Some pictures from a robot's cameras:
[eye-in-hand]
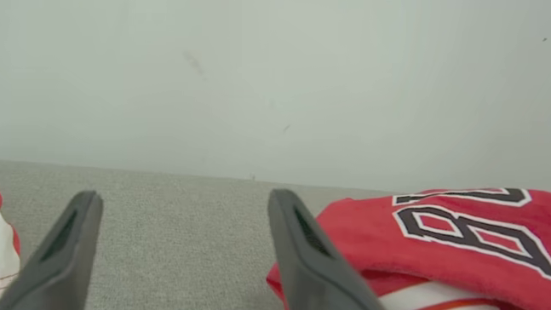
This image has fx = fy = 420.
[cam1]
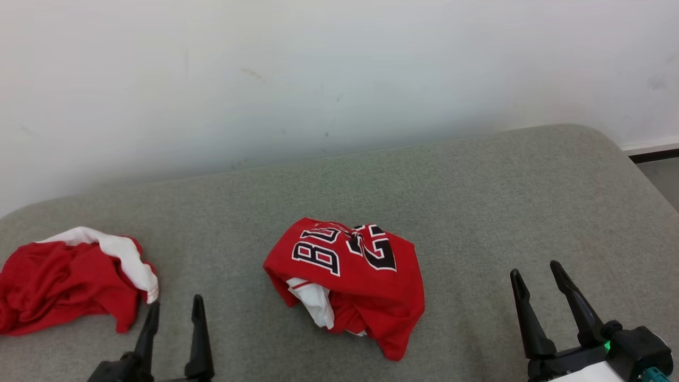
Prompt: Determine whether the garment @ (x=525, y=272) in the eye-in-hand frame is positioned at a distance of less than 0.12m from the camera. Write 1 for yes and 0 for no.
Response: 0

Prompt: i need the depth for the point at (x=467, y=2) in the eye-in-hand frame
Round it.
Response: ~0.68m

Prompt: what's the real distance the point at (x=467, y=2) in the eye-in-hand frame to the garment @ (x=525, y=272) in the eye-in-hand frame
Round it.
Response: ~0.57m

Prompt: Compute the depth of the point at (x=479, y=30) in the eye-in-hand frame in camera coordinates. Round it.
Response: ~0.70m

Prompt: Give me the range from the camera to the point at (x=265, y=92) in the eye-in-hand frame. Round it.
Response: ~0.63m

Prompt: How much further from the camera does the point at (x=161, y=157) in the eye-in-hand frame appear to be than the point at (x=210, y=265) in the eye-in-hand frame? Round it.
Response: ~0.32m

